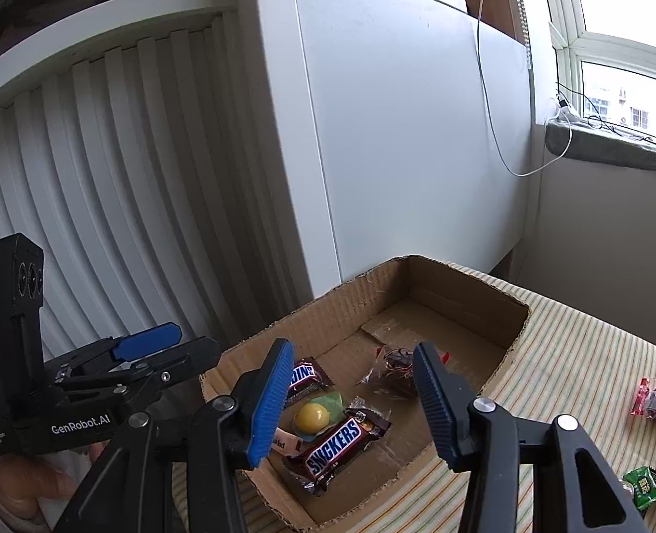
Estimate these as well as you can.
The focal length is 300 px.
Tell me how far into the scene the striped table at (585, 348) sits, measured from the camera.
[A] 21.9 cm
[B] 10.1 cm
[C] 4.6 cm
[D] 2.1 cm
A
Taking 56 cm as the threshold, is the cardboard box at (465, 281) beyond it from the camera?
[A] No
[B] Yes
A
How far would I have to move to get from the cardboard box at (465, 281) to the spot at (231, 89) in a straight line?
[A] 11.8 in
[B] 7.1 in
A
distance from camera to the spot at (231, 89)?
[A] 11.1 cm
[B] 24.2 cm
B
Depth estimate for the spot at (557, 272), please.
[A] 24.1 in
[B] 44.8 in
A
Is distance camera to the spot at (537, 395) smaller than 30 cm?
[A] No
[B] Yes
B
